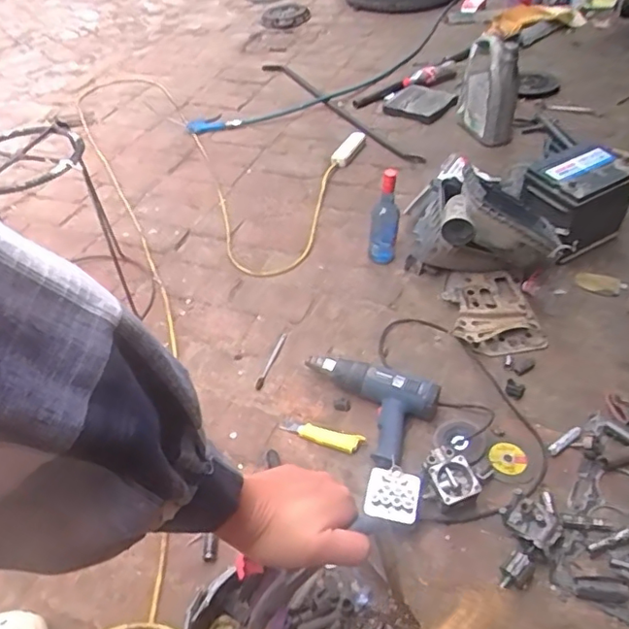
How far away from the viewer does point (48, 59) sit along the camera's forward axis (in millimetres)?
2497

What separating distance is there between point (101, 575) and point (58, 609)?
0.248ft

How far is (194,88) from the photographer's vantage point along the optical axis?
2157 mm

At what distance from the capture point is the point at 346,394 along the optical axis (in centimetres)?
116.8

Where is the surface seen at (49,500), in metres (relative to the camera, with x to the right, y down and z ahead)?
(-0.130, 0.091, 0.280)

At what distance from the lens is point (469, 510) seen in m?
0.98

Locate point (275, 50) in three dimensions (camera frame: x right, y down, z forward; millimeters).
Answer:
(-166, -1113, 2409)

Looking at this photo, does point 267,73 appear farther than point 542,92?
No

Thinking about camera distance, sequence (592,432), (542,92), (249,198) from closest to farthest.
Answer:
(592,432)
(249,198)
(542,92)

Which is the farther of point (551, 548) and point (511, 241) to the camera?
point (511, 241)

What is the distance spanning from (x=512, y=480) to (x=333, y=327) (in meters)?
0.51

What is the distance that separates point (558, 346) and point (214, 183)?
3.607 feet

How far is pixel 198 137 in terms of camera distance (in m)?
1.91

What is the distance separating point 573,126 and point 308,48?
3.756 ft

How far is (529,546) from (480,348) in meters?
0.46

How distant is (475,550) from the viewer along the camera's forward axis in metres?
0.93

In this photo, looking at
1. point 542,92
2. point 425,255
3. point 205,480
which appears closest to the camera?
point 205,480

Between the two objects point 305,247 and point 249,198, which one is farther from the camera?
point 249,198

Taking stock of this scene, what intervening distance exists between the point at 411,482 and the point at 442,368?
330 mm

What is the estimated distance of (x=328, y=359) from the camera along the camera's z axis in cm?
119.0

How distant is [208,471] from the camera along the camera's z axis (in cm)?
35.1

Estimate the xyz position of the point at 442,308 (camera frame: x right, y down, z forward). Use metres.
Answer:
(0.305, -0.015, 1.363)

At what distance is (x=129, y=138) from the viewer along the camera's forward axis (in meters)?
1.98
